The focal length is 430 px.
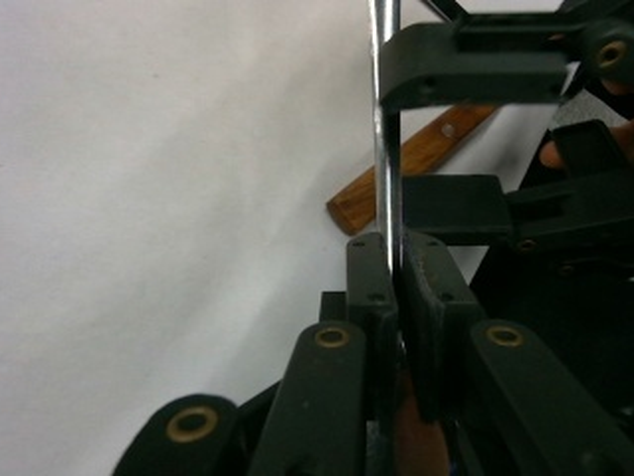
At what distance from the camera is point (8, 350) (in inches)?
4.74

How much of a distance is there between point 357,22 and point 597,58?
0.135m

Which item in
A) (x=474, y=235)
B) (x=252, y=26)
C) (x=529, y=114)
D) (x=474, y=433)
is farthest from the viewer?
(x=529, y=114)

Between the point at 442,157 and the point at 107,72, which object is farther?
the point at 442,157

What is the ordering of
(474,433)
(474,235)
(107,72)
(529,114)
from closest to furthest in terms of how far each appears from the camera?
(474,433), (474,235), (107,72), (529,114)

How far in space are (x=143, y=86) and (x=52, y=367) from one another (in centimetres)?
9.3

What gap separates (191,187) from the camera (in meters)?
0.148

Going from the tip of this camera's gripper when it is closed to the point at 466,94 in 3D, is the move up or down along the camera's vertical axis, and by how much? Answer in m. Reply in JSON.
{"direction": "up", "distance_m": 0.033}

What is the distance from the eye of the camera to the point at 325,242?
0.523 feet

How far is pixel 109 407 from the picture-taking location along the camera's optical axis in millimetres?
124

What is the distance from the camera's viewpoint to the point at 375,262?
0.290 ft

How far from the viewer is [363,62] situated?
0.615 ft

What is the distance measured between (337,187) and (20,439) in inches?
4.77

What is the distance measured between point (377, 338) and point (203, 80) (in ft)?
0.409

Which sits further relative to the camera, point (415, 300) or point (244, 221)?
point (244, 221)

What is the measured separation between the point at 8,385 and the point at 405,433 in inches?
4.07

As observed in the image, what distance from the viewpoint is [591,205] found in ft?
0.405

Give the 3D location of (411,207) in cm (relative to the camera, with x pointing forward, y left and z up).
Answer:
(12.3, -2.8, 0.9)

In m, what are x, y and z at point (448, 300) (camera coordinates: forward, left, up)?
(0.073, -0.023, -0.011)

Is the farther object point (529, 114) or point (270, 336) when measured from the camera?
point (529, 114)

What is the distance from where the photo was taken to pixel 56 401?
0.121m

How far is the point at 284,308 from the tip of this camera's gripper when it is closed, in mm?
51

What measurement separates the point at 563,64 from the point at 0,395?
6.13 inches

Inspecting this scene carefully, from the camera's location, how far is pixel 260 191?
15.6 cm

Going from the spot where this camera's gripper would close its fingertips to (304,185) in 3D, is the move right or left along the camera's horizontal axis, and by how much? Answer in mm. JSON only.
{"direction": "left", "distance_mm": 25}

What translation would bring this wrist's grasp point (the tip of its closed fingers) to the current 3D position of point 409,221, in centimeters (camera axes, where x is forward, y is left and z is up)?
(0.8, -0.5, 1.1)

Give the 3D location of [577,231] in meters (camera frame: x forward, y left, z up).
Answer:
(0.122, -0.078, 0.002)
